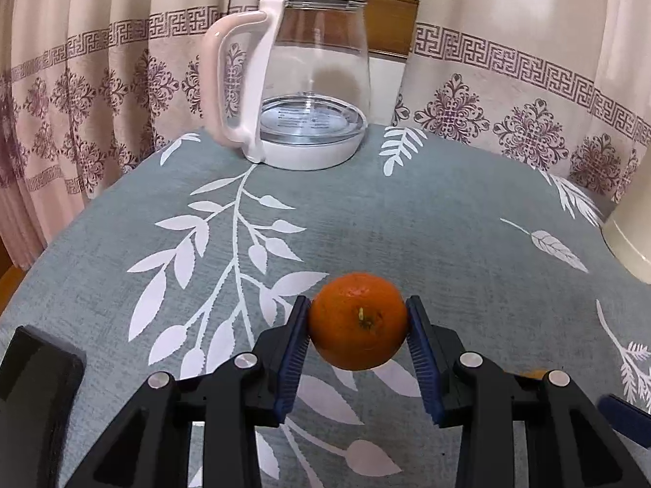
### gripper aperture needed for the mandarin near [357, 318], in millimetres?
37 mm.

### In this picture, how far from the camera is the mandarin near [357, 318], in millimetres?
101 mm.

